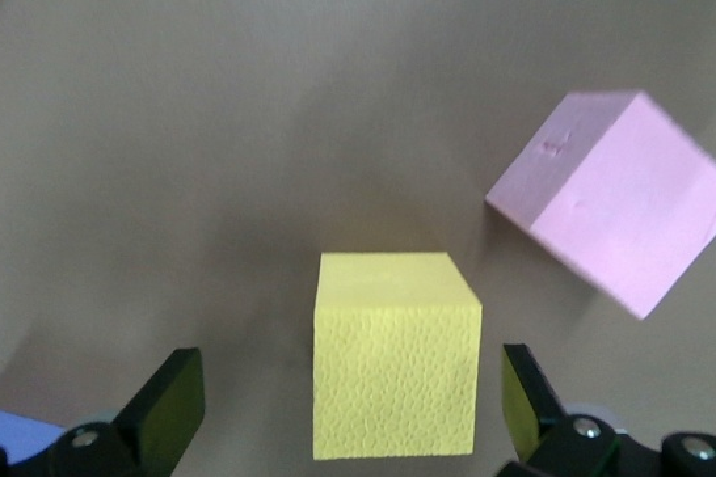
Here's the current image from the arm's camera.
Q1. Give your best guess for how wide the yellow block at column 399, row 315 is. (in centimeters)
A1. It measures about 5.8 cm.

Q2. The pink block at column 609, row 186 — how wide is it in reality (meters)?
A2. 0.081 m or so.

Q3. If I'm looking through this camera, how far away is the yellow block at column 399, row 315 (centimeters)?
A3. About 18.0 cm.

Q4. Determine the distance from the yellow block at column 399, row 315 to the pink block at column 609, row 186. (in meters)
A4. Looks like 0.089 m.

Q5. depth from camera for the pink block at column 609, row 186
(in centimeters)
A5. 18.4 cm from the camera.

